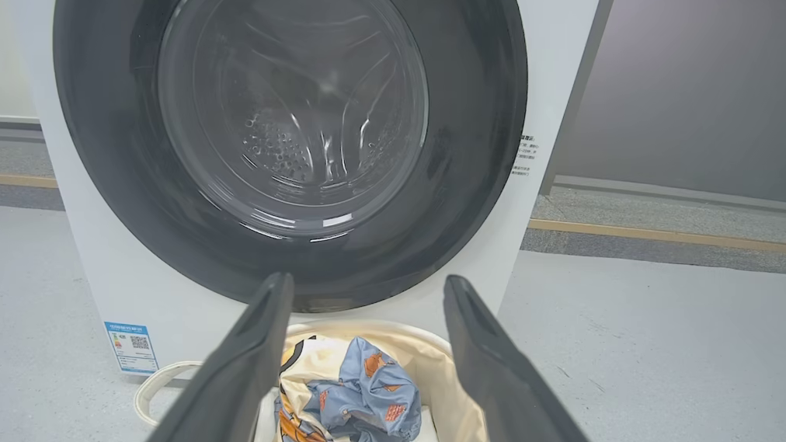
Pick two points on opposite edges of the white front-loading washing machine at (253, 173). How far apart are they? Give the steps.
True size ≈ 60.1 cm
Edge pixels: (55, 173), (543, 173)
Size in pixels = 543 − 55 = 488 px
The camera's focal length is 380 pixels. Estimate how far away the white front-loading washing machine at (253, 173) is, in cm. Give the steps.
Depth = focal length × true size ÷ size in pixels = 380 × 60.1 ÷ 488 = 46.8 cm
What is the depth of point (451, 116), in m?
0.406
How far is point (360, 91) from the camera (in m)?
0.432
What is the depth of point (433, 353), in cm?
52.8
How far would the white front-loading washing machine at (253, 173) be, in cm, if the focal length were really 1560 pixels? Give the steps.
Depth = focal length × true size ÷ size in pixels = 1560 × 60.1 ÷ 488 = 192.1 cm
